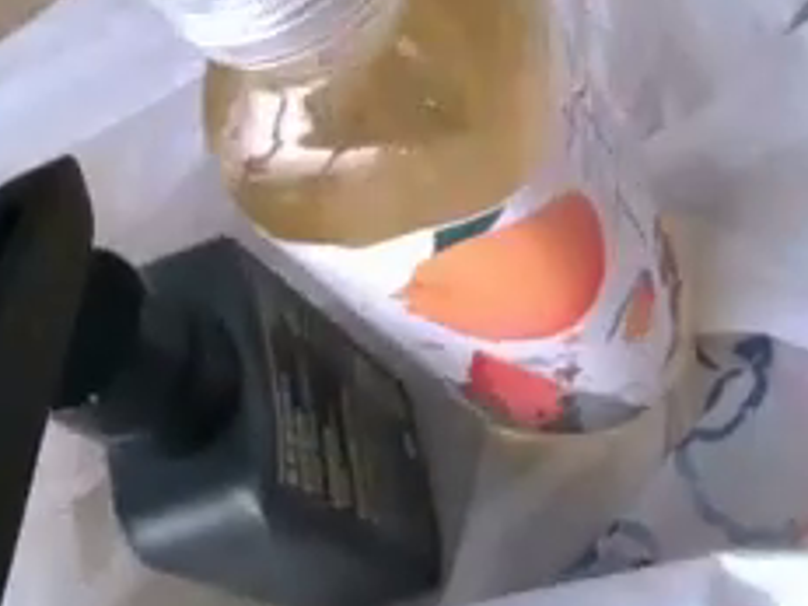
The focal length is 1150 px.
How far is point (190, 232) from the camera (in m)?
0.337
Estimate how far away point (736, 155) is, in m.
0.294
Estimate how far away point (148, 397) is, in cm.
21.2
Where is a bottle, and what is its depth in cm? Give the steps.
Position in the image: (410, 127)
Endpoints: (243, 207), (555, 42)
Size in the image = √((555 − 243)² + (207 − 42)²) = 353 px
Actual size ≈ 6.0 cm
Depth = focal length × actual size ÷ size in the image = 1150 × 6.0 ÷ 353 = 19.5 cm
